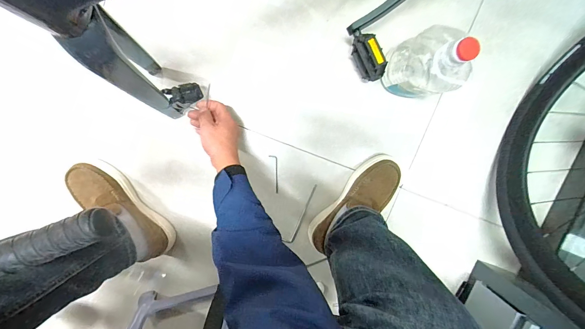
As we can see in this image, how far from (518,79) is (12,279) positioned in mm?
1022

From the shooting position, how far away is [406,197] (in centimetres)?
103.8

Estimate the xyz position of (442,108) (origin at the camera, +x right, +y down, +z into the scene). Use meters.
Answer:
(0.433, -0.162, 0.876)

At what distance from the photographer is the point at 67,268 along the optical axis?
0.47m

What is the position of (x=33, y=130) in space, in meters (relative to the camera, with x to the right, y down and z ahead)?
(-0.809, -0.106, 0.948)

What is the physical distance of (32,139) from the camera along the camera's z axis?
958mm

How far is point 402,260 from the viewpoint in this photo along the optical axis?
40.2 cm

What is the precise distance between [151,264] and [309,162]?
0.46 meters

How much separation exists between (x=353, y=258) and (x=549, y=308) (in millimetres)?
407

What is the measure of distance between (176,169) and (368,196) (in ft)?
1.44

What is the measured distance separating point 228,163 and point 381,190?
345 mm

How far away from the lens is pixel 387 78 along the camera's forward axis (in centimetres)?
67.9

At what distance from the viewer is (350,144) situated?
0.72 metres

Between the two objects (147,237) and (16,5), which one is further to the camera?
(147,237)

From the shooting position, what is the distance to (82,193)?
639 millimetres

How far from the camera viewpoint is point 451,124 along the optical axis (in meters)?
0.85

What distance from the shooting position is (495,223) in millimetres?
722

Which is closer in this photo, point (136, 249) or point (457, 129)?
point (136, 249)

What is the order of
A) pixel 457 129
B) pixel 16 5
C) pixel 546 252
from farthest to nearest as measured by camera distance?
pixel 457 129 → pixel 546 252 → pixel 16 5

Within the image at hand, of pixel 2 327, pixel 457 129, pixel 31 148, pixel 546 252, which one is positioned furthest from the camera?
pixel 31 148

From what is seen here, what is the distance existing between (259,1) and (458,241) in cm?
78.9

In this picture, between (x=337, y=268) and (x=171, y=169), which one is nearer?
(x=337, y=268)

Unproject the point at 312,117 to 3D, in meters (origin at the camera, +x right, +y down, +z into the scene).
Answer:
(0.049, -0.112, 0.726)
